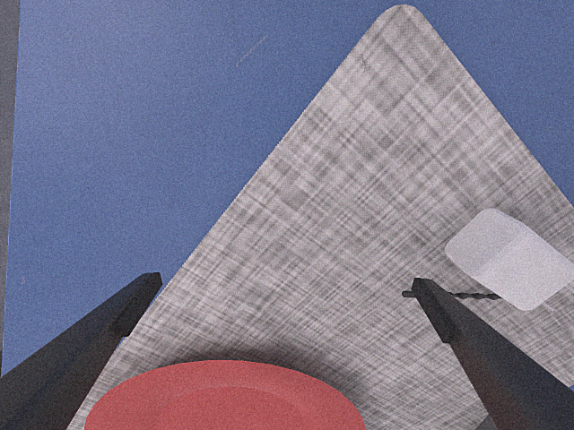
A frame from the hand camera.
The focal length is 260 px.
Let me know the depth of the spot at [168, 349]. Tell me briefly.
Somewhere near 16.2 cm.
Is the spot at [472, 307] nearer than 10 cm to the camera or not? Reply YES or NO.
NO
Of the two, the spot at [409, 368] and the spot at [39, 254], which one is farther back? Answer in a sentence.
The spot at [409, 368] is farther.
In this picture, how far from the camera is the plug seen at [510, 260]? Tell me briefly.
10.9 cm from the camera.
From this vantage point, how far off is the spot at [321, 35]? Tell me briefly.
About 9.7 cm.
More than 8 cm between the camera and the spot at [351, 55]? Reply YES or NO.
YES
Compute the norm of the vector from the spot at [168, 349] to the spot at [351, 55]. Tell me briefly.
18.7 cm
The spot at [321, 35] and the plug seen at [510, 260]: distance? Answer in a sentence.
It's about 12.0 cm.
